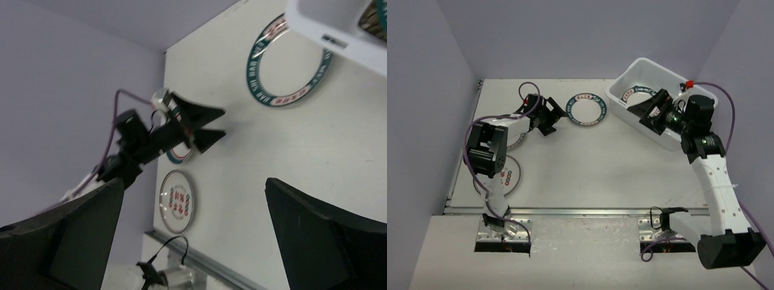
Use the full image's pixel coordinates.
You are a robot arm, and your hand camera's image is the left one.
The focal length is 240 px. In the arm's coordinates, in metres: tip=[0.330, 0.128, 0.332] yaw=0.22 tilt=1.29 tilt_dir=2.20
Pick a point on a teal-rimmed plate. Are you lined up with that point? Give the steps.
Teal-rimmed plate: pixel (287, 69)
Spot straight below the gripper: (382, 193)
Offset right in the picture: about -0.119 m
Offset up in the picture: about 0.259 m
Picture right, in the arm's axes = (cos(yaw), sin(yaw)) = (cos(0.22), sin(0.22)) = (0.976, 0.218)
Picture up, in the arm's axes = (-sin(yaw), cos(yaw)) = (-0.218, 0.976)
Move = offset right * picture right + offset up * picture up = -0.119 * (0.976, 0.218) + 0.259 * (-0.218, 0.976) = (-0.173, 0.227) m
New position = tip + move = (0.330, 0.128) + (-0.173, 0.227) = (0.157, 0.355) m
Distance to move = sqrt((-0.173)^2 + 0.227^2) = 0.285 m
Lined up (within 0.02 m)? 0.285 >= 0.02, so no
